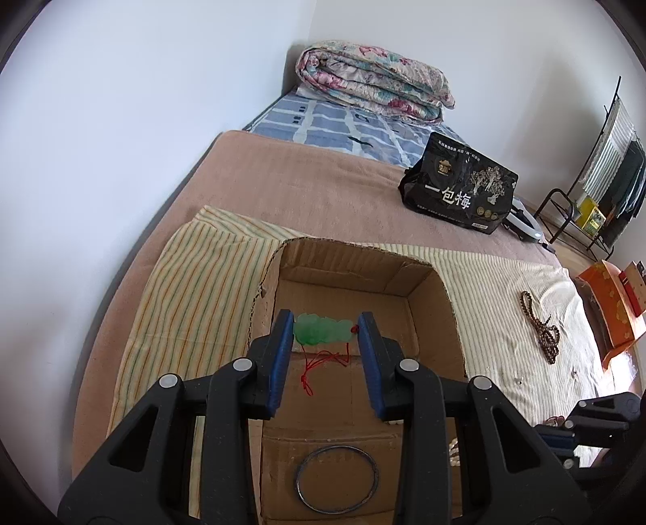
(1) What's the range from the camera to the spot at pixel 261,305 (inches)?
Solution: About 7 inches
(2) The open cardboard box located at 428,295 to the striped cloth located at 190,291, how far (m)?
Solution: About 0.25 meters
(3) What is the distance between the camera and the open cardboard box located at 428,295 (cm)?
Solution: About 25 centimeters
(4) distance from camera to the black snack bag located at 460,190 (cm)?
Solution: About 41 centimeters
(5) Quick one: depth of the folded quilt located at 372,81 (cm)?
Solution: About 88 centimeters
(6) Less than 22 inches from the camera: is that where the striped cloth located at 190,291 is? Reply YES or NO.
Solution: YES
